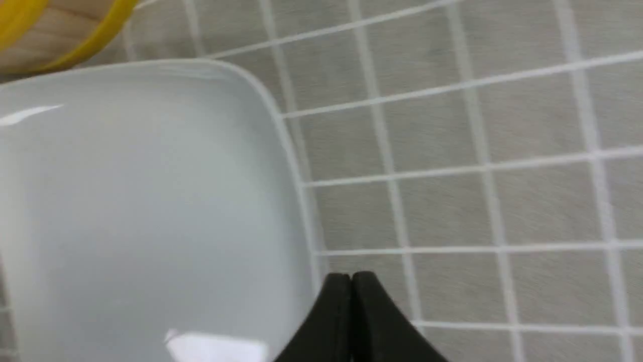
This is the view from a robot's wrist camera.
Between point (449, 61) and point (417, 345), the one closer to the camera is point (417, 345).
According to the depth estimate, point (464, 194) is 24 centimetres from the camera.
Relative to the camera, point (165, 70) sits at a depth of 27 centimetres.
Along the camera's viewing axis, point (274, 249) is 28 centimetres out.
